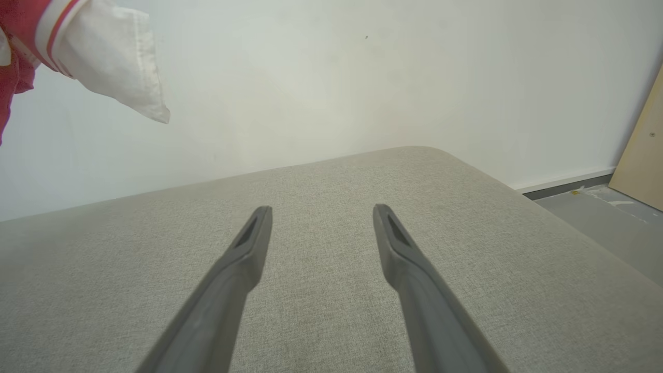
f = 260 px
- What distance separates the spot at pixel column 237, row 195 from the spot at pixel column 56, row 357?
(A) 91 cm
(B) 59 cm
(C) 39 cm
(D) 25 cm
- (D) 25 cm
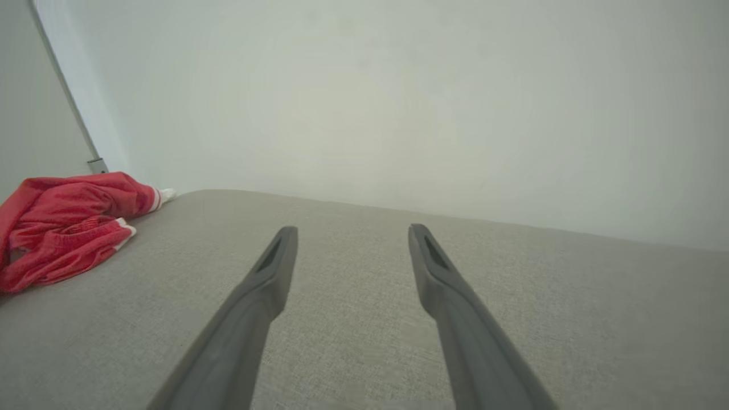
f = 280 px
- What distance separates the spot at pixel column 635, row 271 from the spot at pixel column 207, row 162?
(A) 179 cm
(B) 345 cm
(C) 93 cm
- (C) 93 cm
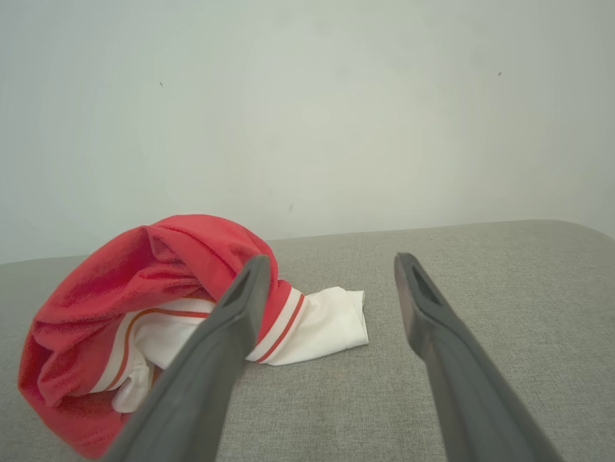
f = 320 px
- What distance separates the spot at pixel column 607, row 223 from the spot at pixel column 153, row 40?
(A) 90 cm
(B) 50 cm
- (A) 90 cm
